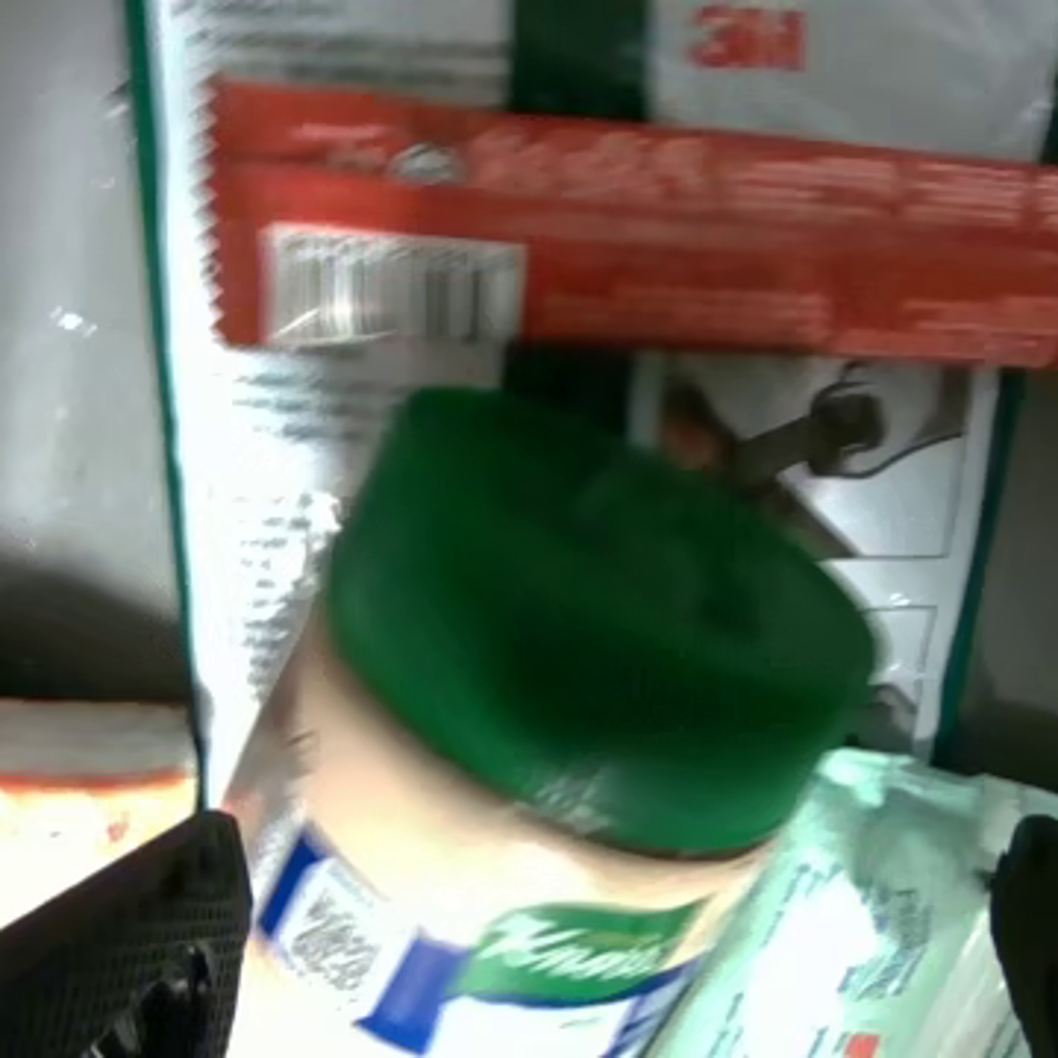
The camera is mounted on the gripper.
Would you mind estimating how wide the green ribbed lid near (603, 642) is?
a) 10.6 cm
b) 3.1 cm
c) 5.8 cm
Answer: c)
From the green ribbed lid near (603, 642), how far is the jar near (565, 700)?
Answer: 0.7 cm.
In this picture, how far from the camera is the jar near (565, 700)?
a) 9.2 cm
b) 4.4 cm
Answer: a)
i need the depth for the green ribbed lid near (603, 642)
a) 9.3 cm
b) 16.6 cm
c) 29.8 cm
d) 5.2 cm
Answer: a)
